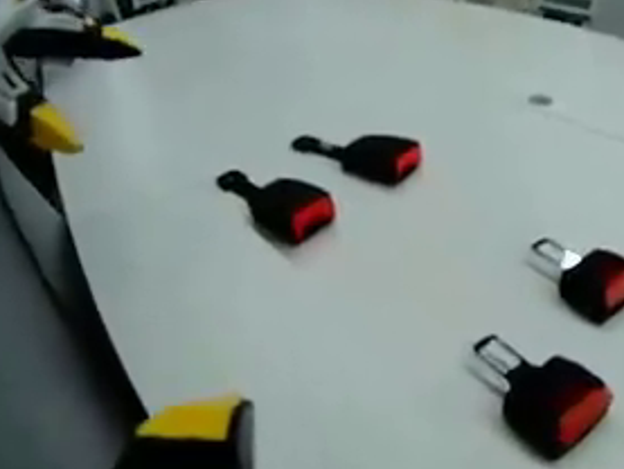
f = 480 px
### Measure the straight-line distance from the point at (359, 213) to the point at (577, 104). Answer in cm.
40 centimeters

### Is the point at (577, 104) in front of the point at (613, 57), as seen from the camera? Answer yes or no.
Yes

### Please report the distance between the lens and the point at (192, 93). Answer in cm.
76 centimeters

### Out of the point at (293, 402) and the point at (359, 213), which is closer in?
The point at (293, 402)

